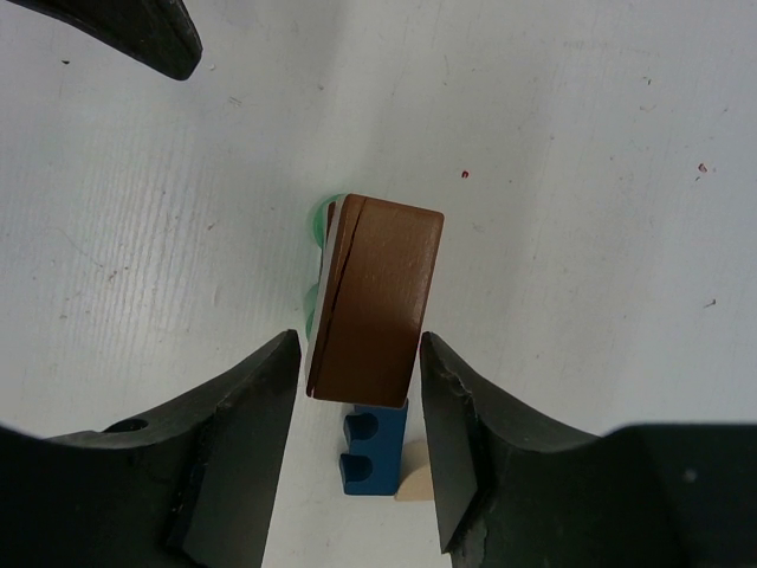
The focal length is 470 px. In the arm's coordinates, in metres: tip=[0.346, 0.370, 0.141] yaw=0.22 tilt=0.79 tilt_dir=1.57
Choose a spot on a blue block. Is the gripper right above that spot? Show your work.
Blue block: pixel (374, 431)
Where the gripper would land: (359, 342)
Gap right in the picture ≈ 0.026 m
Gap up in the picture ≈ -0.072 m
Picture right, in the arm's axes = (cos(yaw), sin(yaw)) = (cos(0.22), sin(0.22)) = (0.976, 0.218)
Picture up, in the arm's axes = (-sin(yaw), cos(yaw)) = (-0.218, 0.976)
Move = gap right × picture right + gap up × picture up = 0.026 × (0.976, 0.218) + (-0.072) × (-0.218, 0.976) = (0.041, -0.065) m
Goal = tip + move = (0.346, 0.370) + (0.041, -0.065) = (0.387, 0.305) m
Distance to move = √(0.041² + (-0.065)²) = 0.077 m
Lined up (within 0.02 m)? 0.077 ≥ 0.02, so no
